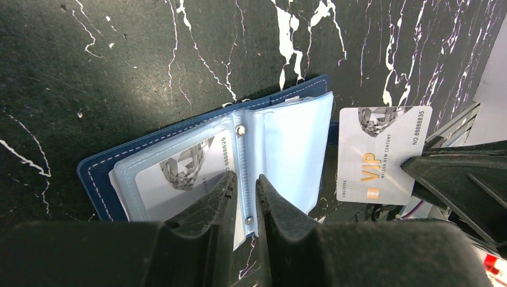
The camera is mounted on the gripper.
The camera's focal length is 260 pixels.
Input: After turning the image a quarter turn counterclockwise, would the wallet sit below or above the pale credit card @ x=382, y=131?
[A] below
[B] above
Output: [A]
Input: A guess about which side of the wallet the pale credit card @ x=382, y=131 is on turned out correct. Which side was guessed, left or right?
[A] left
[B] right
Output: [B]
